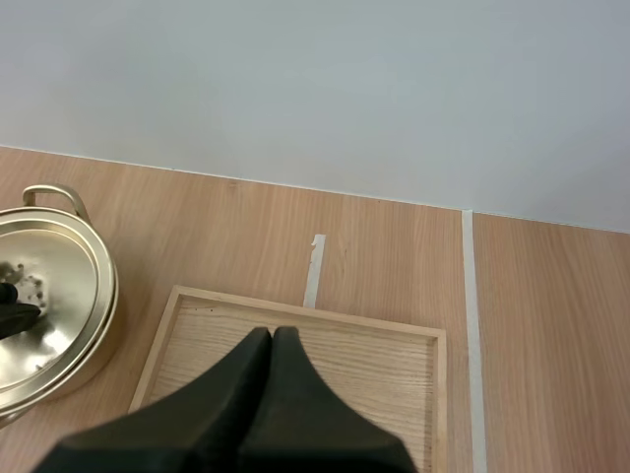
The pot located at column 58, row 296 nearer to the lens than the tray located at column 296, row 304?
Yes.
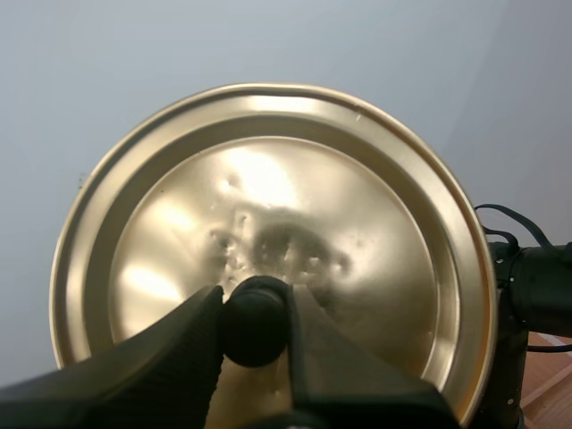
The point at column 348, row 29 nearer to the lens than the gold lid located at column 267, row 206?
No.
